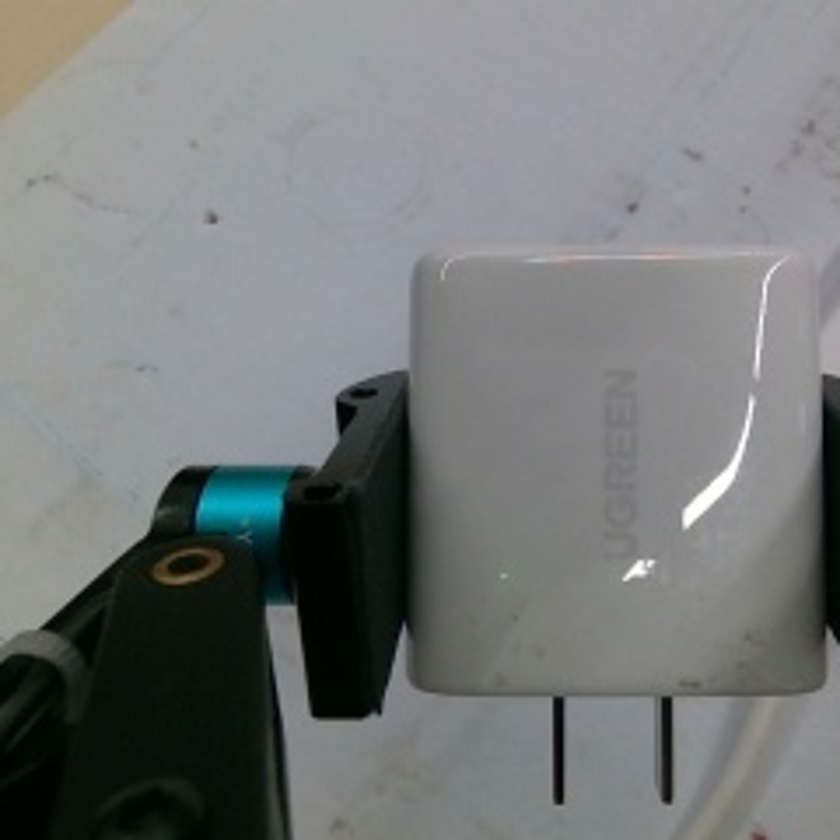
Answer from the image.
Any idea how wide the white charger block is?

~5.0 cm

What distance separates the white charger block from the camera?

~9.3 cm

